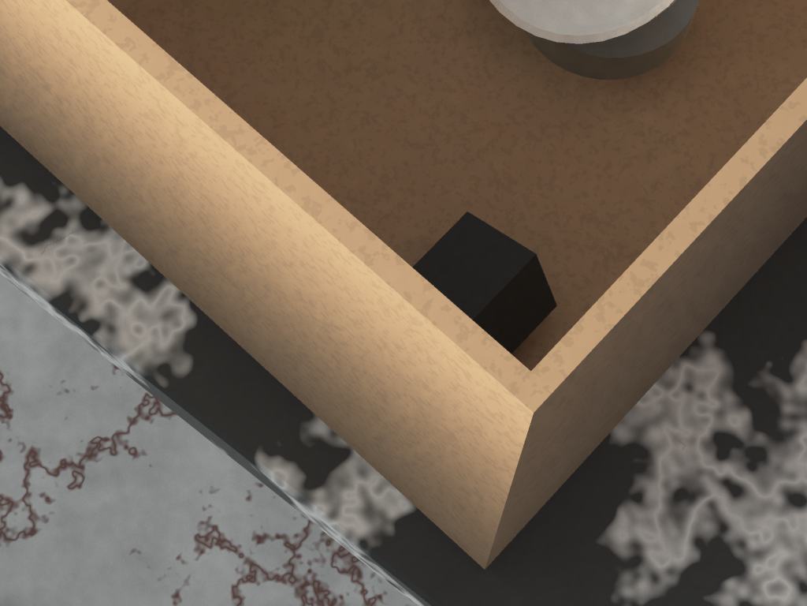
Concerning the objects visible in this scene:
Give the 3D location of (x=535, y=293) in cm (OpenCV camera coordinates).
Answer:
(4.7, -0.4, 59.9)

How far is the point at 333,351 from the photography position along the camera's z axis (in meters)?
0.507

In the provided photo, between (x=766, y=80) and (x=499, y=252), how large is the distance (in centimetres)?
14.4

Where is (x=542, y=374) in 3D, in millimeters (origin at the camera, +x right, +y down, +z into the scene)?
(33, 17, 394)

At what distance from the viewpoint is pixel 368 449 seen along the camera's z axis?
59.0 cm

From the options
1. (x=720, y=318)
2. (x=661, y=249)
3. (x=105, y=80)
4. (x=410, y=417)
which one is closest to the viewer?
(x=661, y=249)

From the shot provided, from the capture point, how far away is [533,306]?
602 mm

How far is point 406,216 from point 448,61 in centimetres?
6.7

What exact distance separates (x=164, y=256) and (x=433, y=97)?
0.420 ft

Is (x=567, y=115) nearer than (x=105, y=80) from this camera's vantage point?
No

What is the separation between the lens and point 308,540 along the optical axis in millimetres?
1294

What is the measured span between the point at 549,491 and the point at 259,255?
0.159 m

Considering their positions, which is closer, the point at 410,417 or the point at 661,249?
the point at 661,249

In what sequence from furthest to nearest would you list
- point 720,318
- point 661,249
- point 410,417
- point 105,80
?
point 720,318 → point 410,417 → point 105,80 → point 661,249

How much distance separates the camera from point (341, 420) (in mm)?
586

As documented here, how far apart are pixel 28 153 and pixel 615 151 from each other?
0.746 ft

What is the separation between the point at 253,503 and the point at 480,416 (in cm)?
89.1

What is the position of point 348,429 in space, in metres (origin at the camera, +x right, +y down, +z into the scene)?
(-0.019, 0.044, 0.589)

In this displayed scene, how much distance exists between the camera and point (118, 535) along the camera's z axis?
4.246 feet

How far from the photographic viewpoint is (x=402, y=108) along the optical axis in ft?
2.143

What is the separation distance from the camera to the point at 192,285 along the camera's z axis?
1.978 feet

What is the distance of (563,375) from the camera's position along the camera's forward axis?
394 mm
